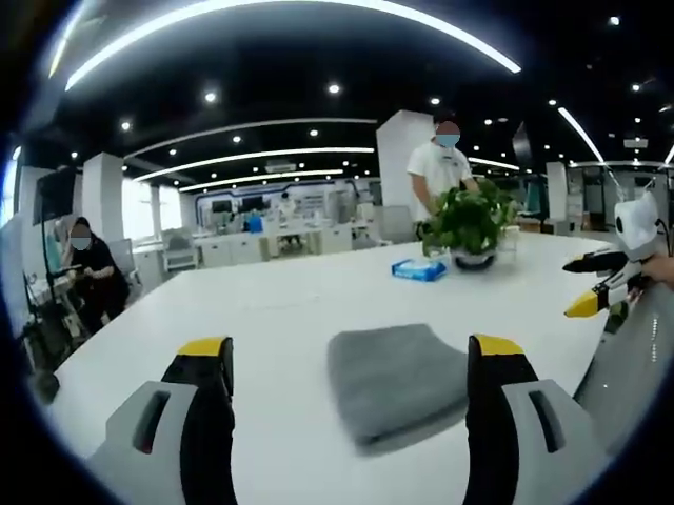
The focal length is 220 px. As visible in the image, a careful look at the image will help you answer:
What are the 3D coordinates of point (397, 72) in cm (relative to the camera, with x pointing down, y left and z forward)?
(-257.6, -77.7, 251.8)

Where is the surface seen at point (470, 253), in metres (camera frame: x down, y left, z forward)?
(0.026, -0.402, 0.640)

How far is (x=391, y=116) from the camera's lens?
382.9cm

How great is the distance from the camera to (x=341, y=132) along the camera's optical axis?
4.640 meters

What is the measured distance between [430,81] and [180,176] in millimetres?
6177

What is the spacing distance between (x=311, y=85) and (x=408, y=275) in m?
3.273

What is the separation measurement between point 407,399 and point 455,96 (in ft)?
14.708

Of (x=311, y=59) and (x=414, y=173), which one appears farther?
(x=311, y=59)

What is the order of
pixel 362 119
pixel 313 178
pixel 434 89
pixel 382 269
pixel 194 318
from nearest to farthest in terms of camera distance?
pixel 194 318 < pixel 382 269 < pixel 434 89 < pixel 362 119 < pixel 313 178

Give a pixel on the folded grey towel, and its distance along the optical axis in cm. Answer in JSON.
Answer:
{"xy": [392, 381], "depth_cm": 22.5}

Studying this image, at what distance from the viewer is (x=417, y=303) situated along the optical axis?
51.4 cm

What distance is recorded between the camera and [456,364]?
0.231 metres

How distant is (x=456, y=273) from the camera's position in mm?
698

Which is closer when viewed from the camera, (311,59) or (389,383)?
(389,383)

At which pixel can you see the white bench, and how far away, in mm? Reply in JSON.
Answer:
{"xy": [274, 316], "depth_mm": 504}

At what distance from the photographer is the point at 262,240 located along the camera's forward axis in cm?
293.0

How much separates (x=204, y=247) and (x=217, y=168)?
12.896ft

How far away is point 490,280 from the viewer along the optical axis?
0.579 meters

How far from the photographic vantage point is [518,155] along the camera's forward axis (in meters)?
1.546
